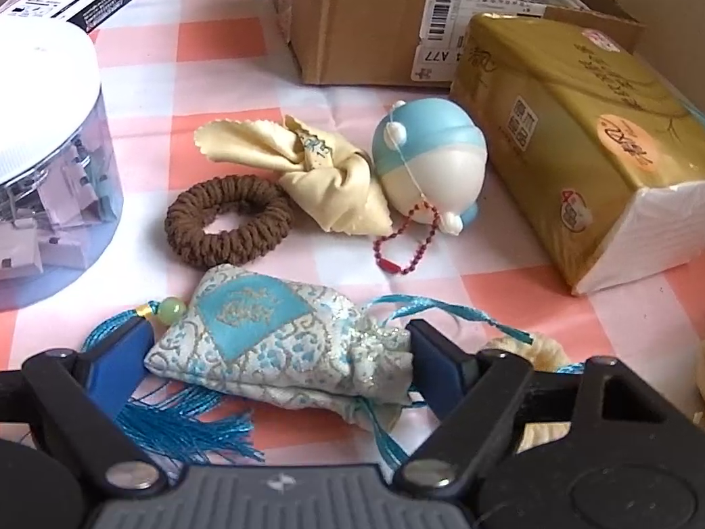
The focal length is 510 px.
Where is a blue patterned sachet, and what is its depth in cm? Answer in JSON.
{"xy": [275, 339], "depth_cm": 13.4}
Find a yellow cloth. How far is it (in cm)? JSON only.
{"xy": [327, 173], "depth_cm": 18.6}
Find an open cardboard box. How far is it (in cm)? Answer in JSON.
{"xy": [408, 3], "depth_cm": 23.4}
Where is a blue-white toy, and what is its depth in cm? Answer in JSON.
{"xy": [428, 159], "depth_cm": 17.8}
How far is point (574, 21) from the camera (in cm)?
24.1
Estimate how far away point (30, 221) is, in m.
0.150
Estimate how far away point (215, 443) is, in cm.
13.4
